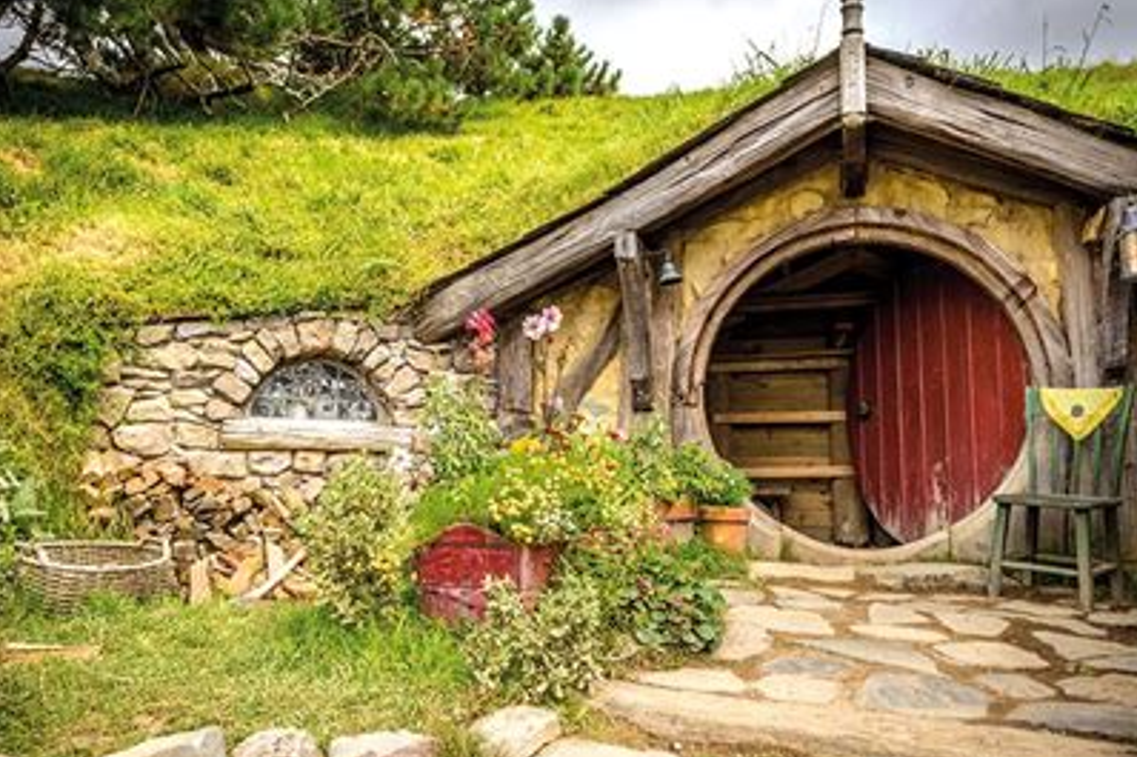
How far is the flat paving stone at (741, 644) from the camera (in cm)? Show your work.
Endpoints: (718, 645), (771, 644)
Physical size ≈ 21.5 cm
Size in the image = √((771 − 718)² + (645 − 644)²) = 53 px
Focal length ≈ 900 px
Depth = focal length × physical size ÷ size in the image = 900 × 21.5 ÷ 53 = 365.1 cm
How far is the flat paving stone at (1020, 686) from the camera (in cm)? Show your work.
Endpoints: (980, 685), (1051, 687)
Physical size ≈ 24.4 cm
Size in the image = √((1051 − 980)² + (687 − 685)²) = 71 px
Depth = focal length × physical size ÷ size in the image = 900 × 24.4 ÷ 71 = 309.3 cm
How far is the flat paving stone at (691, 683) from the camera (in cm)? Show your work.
Endpoints: (637, 675), (747, 685)
Physical size ≈ 39.1 cm
Size in the image = √((747 − 637)² + (685 − 675)²) = 110 px
Depth = focal length × physical size ÷ size in the image = 900 × 39.1 ÷ 110 = 319.9 cm
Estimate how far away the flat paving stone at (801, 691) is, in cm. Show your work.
Endpoints: (752, 684), (840, 692)
Physical size ≈ 30.3 cm
Size in the image = √((840 − 752)² + (692 − 684)²) = 88 px
Depth = focal length × physical size ÷ size in the image = 900 × 30.3 ÷ 88 = 309.9 cm
